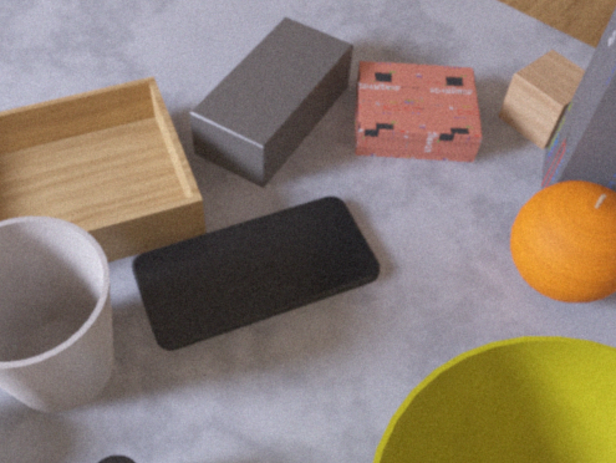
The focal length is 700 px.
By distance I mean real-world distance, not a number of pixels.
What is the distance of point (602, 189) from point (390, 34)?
25.6cm

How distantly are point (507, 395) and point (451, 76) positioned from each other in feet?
0.85

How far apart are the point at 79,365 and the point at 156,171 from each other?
0.19 meters

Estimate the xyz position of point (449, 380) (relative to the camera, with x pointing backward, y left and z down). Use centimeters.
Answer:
(-35.7, -7.2, 7.6)

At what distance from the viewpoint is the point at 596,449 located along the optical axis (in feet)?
1.25

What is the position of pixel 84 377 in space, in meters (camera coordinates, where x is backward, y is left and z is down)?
(-0.370, 0.120, 0.078)

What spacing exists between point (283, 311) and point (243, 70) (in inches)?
7.25

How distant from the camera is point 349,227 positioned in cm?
47.6

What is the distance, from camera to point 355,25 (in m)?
0.61

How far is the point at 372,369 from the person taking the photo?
0.42m

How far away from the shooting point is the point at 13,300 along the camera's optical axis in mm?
399

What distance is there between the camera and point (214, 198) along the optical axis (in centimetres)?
49.6

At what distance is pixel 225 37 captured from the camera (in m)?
0.60

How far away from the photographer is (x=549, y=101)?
20.06 inches

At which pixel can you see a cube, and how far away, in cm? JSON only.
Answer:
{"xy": [540, 97], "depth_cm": 51.4}

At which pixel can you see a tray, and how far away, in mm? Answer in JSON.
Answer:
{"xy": [52, 174], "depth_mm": 498}

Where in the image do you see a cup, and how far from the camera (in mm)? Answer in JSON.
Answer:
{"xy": [29, 310], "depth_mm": 412}

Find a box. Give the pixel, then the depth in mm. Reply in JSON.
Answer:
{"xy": [417, 112], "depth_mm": 515}
